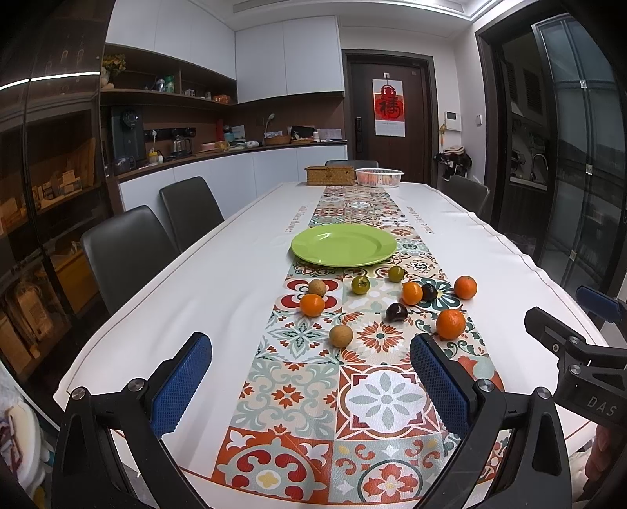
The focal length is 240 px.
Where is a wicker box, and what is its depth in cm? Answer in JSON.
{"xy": [318, 175], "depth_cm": 120.8}
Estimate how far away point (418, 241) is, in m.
0.526
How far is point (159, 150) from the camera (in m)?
1.341
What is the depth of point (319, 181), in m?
1.220
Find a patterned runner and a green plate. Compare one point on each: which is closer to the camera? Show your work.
Patterned runner: pixel (327, 425), depth ≈ 18.4 cm
Green plate: pixel (340, 244), depth ≈ 51.5 cm
Comparison: 18.4 < 51.5
Answer: patterned runner
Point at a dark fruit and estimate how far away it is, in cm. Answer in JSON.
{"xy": [397, 311], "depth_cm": 29.1}
